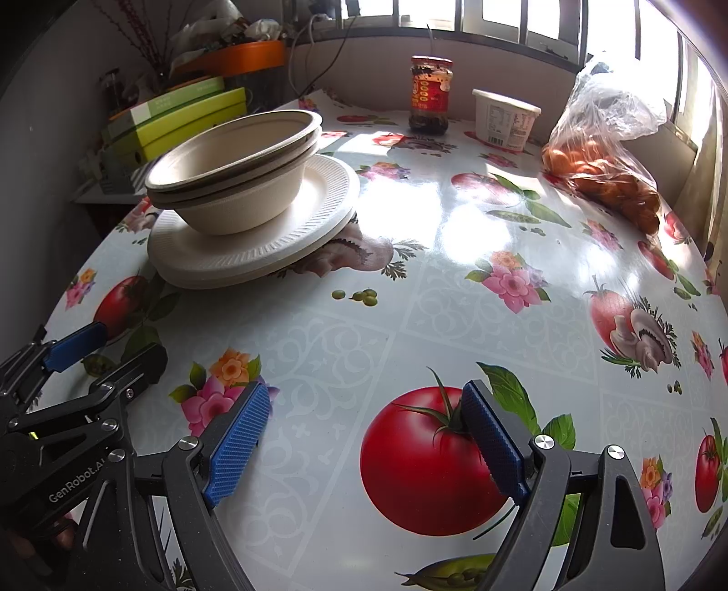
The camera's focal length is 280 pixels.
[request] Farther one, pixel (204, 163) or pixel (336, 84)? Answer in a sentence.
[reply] Seen from the camera, of pixel (204, 163) and pixel (336, 84) the further one is pixel (336, 84).
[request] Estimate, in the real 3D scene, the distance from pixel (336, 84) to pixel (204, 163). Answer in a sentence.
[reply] The actual distance between pixel (336, 84) and pixel (204, 163) is close to 54.1 centimeters.
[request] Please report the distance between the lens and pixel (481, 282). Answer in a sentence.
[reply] The camera's distance to pixel (481, 282) comes out to 16.4 centimeters.
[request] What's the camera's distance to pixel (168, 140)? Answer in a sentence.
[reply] The camera's distance to pixel (168, 140) comes out to 34.2 centimeters.
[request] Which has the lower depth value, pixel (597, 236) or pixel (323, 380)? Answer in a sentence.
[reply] In the comparison between pixel (597, 236) and pixel (323, 380), the closer to the camera is pixel (323, 380).
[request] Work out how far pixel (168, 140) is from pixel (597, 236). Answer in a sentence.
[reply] distance from pixel (168, 140) to pixel (597, 236) is roughly 64.7 centimeters
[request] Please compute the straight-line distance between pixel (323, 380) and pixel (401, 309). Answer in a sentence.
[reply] The straight-line distance between pixel (323, 380) and pixel (401, 309) is 5.7 centimeters.
